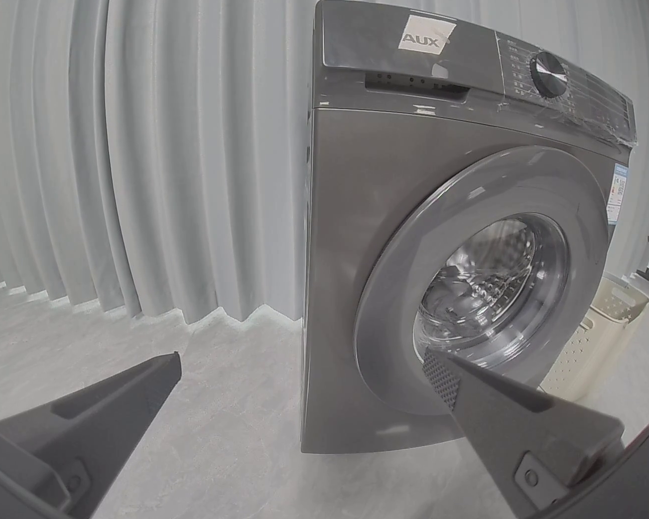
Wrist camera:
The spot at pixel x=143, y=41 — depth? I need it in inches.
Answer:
20.0
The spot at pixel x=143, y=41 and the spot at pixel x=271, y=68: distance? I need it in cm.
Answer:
44.0
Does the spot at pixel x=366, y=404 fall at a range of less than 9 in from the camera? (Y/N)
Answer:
N
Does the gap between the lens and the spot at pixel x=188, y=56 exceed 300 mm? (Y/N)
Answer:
Y
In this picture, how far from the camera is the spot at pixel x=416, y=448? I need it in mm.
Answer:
582
